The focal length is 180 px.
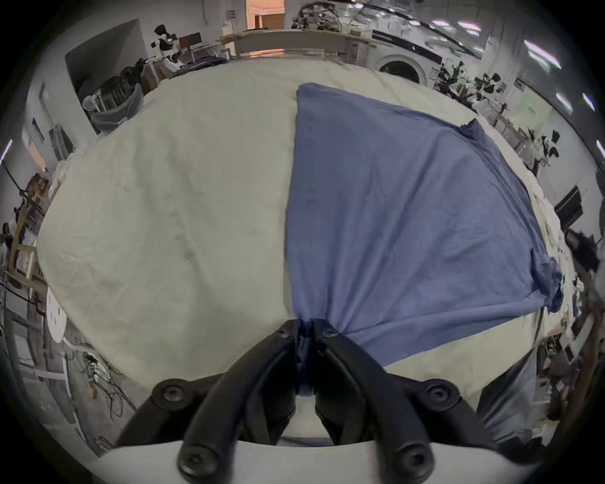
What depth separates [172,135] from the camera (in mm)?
200

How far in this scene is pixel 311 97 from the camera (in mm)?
250

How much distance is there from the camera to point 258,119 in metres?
0.218

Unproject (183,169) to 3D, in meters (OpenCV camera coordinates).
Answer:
(-0.142, -0.088, 0.173)

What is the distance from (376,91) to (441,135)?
0.207 meters

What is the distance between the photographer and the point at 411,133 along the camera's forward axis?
21.1cm

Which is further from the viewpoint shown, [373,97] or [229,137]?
[373,97]

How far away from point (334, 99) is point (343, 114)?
4.9 centimetres

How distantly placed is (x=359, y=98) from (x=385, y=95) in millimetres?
161

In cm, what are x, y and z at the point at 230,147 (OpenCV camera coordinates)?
(-8.9, -11.7, 19.1)

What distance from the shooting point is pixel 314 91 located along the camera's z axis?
25.4cm

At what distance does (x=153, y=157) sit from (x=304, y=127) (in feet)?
0.733

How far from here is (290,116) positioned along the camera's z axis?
0.226 m

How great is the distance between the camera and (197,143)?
19.1 centimetres

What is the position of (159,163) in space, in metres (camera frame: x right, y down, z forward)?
(-0.192, -0.107, 0.175)

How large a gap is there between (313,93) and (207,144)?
214mm

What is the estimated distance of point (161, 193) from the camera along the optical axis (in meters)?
0.162

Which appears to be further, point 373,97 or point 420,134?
point 373,97

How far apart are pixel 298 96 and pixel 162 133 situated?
0.246m

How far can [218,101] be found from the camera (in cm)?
24.7
